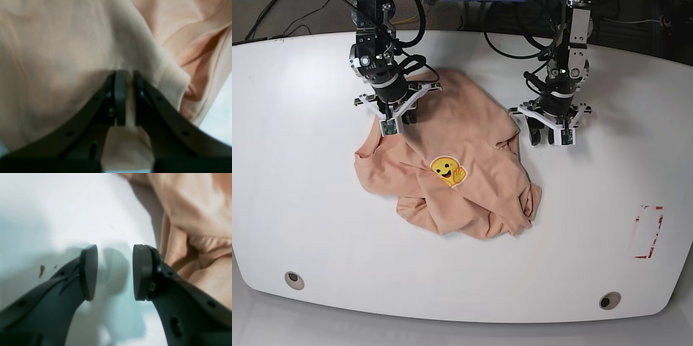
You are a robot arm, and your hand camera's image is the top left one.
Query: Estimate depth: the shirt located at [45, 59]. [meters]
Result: The shirt located at [45, 59] sits about 0.126 m away.
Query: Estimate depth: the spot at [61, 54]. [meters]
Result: The spot at [61, 54] sits about 0.125 m away.
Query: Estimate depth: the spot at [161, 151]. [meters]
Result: The spot at [161, 151] sits about 0.069 m away.
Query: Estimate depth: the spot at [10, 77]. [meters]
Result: The spot at [10, 77] sits about 0.132 m away.
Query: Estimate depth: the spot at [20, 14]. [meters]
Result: The spot at [20, 14] sits about 0.136 m away.
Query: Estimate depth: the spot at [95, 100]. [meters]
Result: The spot at [95, 100] sits about 0.086 m away.
